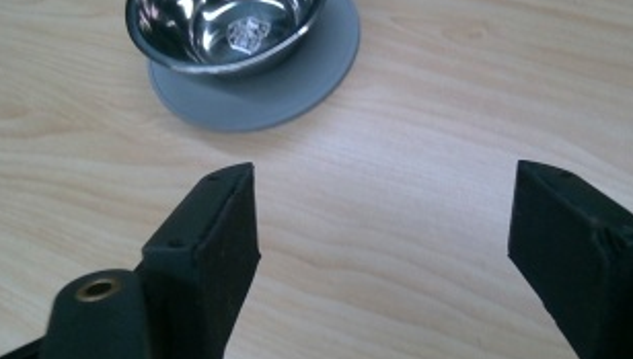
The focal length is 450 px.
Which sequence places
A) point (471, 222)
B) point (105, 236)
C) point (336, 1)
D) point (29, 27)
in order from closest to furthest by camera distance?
1. point (471, 222)
2. point (105, 236)
3. point (336, 1)
4. point (29, 27)

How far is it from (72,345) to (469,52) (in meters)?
0.30

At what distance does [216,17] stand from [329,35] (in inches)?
3.61

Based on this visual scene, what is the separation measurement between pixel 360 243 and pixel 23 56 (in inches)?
12.44

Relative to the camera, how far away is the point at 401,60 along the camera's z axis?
1.017ft

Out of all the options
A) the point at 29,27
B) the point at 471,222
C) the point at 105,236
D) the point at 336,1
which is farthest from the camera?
the point at 29,27

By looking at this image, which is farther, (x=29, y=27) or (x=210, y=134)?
(x=29, y=27)

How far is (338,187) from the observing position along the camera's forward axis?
0.28m

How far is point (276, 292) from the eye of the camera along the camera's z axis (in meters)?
0.26

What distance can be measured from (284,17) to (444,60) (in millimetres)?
125

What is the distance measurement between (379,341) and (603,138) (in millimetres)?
184

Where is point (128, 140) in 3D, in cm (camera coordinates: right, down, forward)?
(-13.1, -2.8, 32.1)

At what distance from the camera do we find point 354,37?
1.046 feet

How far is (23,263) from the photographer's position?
29.7 centimetres

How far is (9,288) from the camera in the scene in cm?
29.2

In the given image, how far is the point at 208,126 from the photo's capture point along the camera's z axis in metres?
0.31

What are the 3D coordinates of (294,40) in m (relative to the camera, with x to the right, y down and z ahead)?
(-0.013, -0.088, 0.278)

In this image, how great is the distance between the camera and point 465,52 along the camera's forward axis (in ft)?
1.00

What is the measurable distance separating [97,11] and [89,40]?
31 mm

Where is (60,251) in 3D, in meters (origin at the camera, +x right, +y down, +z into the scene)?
(-0.161, 0.045, 0.296)

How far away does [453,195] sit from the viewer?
0.27 metres

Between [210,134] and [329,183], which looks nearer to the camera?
[329,183]
